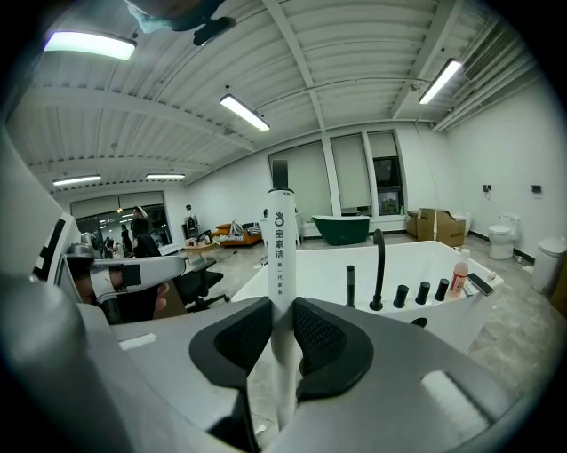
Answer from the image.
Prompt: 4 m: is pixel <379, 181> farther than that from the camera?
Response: No

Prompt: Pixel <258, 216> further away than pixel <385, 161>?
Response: Yes

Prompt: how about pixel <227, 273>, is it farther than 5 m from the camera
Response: No

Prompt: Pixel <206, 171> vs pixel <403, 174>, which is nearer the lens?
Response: pixel <403, 174>

